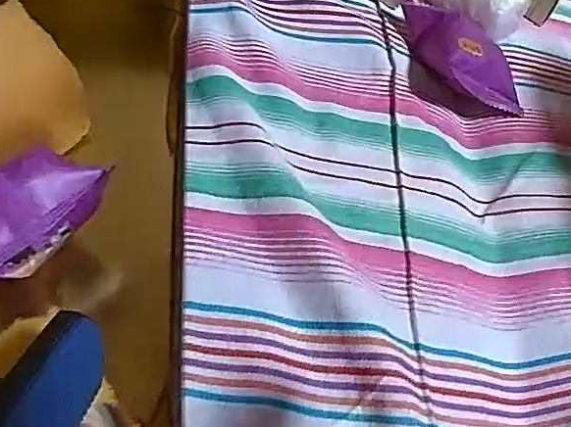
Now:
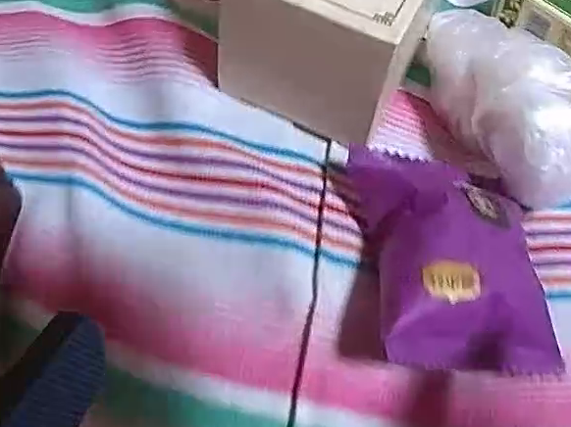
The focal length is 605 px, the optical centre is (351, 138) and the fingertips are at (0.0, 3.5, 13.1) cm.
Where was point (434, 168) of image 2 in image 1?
[447, 6]
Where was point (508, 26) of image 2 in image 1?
out of view
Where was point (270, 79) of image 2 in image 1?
out of view
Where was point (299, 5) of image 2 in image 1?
out of view
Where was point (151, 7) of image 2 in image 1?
out of view
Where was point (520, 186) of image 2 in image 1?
[486, 24]
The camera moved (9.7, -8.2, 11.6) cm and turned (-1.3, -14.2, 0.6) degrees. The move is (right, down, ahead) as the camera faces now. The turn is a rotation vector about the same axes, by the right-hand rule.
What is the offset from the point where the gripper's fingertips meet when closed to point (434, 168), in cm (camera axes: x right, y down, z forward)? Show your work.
In image 1: (447, 6)
Lens distortion: small
With the camera's turn undone = (447, 6) rotated by (1.3, 14.2, -0.6) degrees = (610, -21)
Parallax in y = -21 − 168 = -189 px
Pixels from centre = -21 − 138 = -159 px
Depth = (focal length × move down − pixels from centre × move ahead) / parallax = (605 × (-8.2) − (-159) × 11.6) / (-189) = (-4961 − (-1844.4)) / (-189) = -3116.6 / (-189) = 16.5 cm
Right of the camera = (x − centre x) × depth / focal length = (434 − 351) × 16.5 / 605 = 2.3 cm
Down from the camera = (y − centre y) × depth / focal length = (168 − 138) × 16.5 / 605 = 0.8 cm
From the fingertips = (right, down, depth) − fingertips = (2.3, 0.8, 16.5) − (0.0, 3.5, 13.1) = (2.3, -2.7, 3.4) cm
Is that point where the fingertips would close? no
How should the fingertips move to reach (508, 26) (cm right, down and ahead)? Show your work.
In image 1: out of view, so can't triangulate
Depth by eye ≈ 20.2 cm
Right of the camera ≈ 5.5 cm
Down from the camera ≈ -3.9 cm
From the fingertips = (right, down, depth) − fingertips = (5.5, -3.9, 20.2) − (0.0, 3.5, 13.1) = (5.5, -7.4, 7.1) cm
Is that point where the fingertips would close? no
